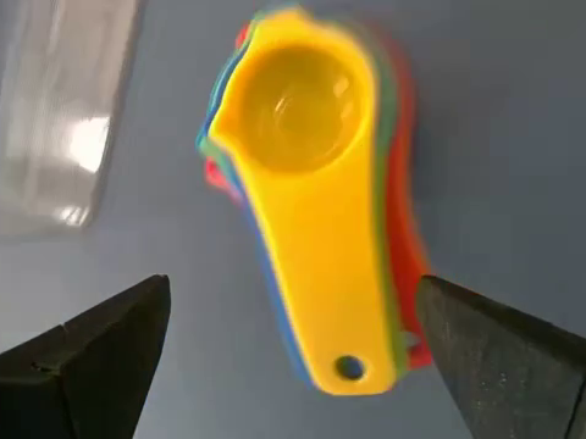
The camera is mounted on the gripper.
Along the optical axis, what's the offset from point (492, 37) to point (83, 126)? 0.086 m
Would the measuring cups near (310, 183) be more than 0.06 m from the camera in this shot? Yes or no? Yes
Which is closer to the camera if you compare point (326, 378) and point (92, 344)? Point (92, 344)
Would you say point (506, 398) or point (103, 24) is farther from the camera? Point (103, 24)
